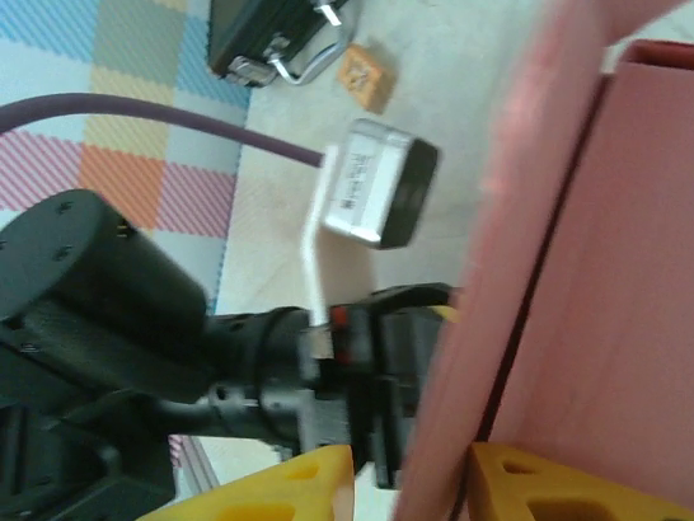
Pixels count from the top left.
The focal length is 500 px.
how much to move the arm left or right and up or down so it lines up with the small wooden block @ x=362, y=75
A) right by 30 mm, down by 49 mm B) left by 30 mm, down by 49 mm C) left by 30 mm, up by 49 mm D) right by 30 mm, up by 49 mm
C)
What's the depth to the small wooden block @ x=362, y=75?
A) 497 mm B) 704 mm C) 351 mm
C)
